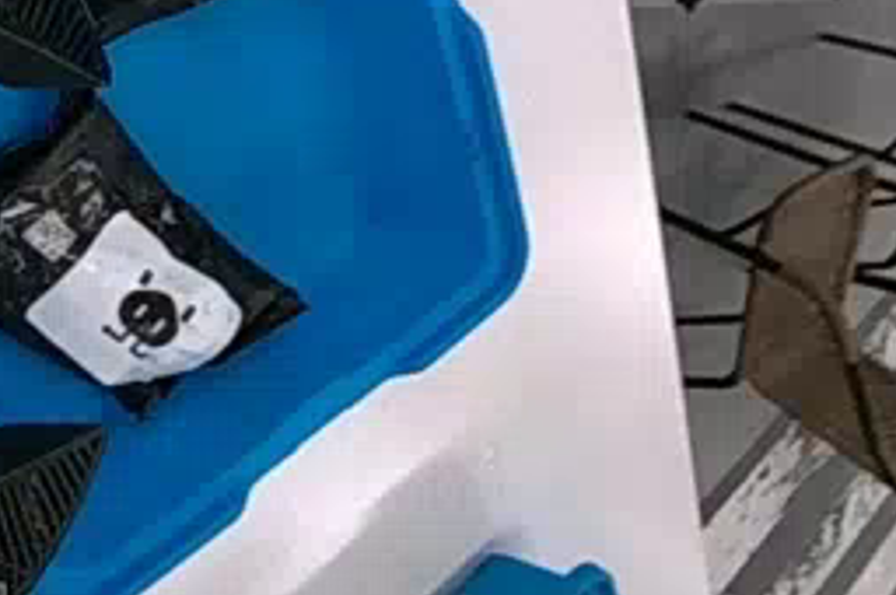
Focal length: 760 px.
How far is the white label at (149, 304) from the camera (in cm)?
27.9
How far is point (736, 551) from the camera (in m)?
2.65
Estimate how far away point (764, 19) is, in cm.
198.8
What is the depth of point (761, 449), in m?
2.60
